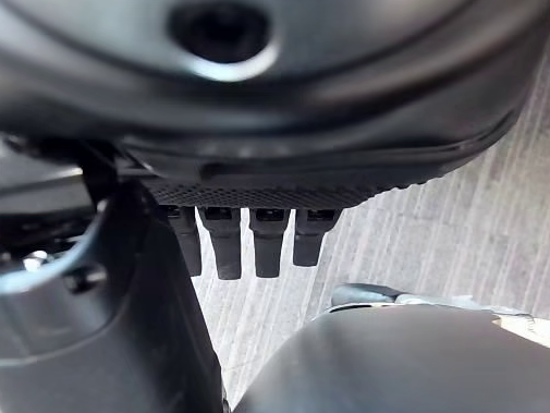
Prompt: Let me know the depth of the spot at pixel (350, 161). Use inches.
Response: 2.7 in

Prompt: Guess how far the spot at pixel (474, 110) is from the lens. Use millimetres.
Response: 63 mm

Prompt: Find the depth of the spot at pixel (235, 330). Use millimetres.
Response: 669 mm

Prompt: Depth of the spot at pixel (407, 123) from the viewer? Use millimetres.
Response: 61 mm

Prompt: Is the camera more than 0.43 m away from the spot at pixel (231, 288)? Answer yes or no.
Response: yes

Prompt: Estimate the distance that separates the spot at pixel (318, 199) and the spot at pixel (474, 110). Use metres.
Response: 0.038 m

